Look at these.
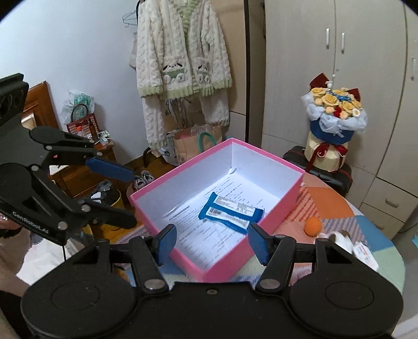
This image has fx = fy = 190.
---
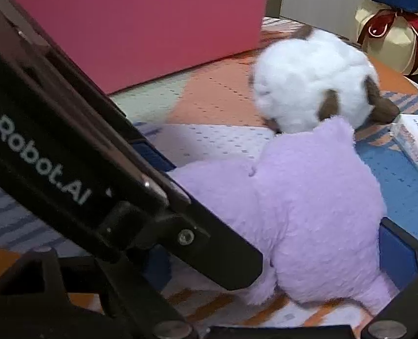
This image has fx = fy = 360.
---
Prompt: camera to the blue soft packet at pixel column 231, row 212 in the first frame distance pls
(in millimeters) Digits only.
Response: 405

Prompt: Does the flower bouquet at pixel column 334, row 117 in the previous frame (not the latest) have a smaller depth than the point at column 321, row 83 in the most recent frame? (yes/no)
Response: no

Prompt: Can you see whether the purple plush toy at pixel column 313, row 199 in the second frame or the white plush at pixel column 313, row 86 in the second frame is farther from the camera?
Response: white plush

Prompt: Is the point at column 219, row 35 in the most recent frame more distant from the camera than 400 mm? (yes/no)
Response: no

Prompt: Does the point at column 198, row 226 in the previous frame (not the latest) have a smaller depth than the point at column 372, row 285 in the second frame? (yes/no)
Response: no

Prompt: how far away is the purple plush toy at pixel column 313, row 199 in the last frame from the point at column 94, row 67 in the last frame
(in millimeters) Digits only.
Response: 205

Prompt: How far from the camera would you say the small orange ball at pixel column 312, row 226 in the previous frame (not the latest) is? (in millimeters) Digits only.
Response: 361

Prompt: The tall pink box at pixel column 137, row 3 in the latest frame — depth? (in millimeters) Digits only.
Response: 251

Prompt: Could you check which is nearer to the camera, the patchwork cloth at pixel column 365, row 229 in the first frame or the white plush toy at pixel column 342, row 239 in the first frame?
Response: white plush toy

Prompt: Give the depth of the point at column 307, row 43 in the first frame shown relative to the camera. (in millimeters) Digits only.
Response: 634

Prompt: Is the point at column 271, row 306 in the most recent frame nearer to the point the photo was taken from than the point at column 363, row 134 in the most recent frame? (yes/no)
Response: yes

